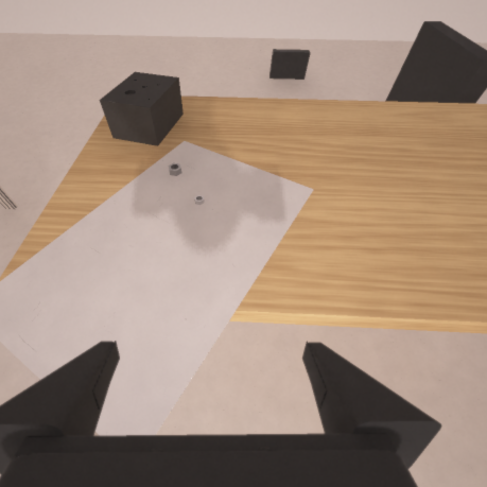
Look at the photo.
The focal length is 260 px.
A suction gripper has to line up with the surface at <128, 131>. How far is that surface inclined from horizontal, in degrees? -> 90°
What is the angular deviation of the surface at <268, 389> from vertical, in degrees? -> 90°
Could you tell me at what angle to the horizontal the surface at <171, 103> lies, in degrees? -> 90°
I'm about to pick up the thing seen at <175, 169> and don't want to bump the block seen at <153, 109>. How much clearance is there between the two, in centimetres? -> 7.6cm
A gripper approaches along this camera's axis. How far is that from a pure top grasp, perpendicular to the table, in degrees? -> 38°
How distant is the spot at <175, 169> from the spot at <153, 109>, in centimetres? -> 11.1cm
